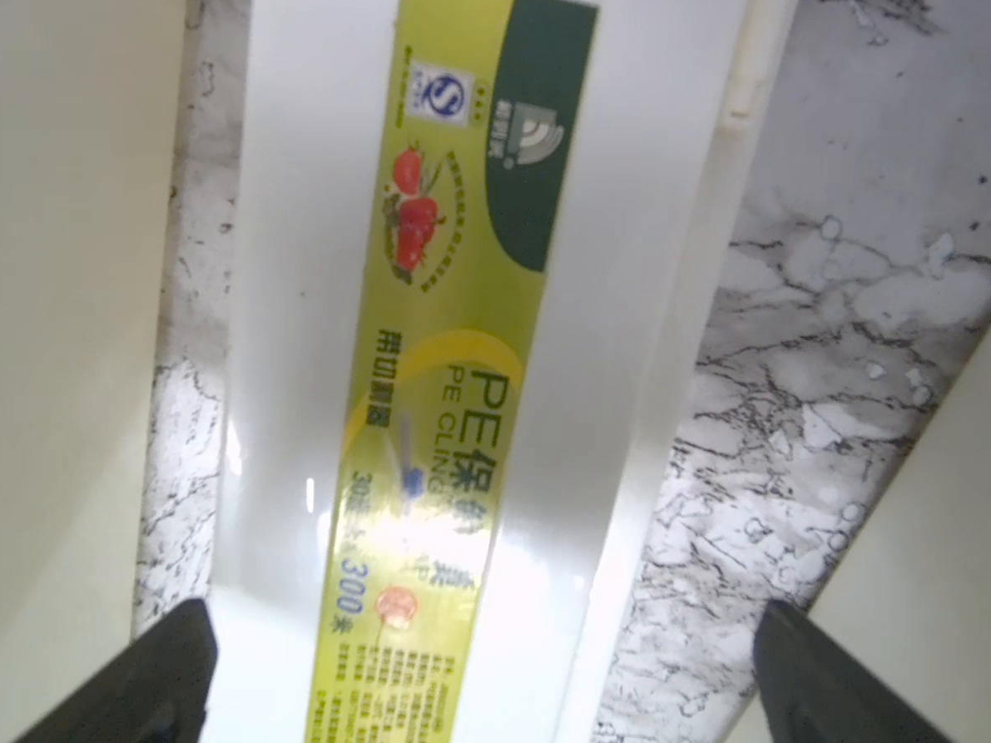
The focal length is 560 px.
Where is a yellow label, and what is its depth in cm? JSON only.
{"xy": [488, 56], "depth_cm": 7.9}
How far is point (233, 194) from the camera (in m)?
0.123
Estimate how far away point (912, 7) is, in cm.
11.9
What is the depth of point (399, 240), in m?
0.084
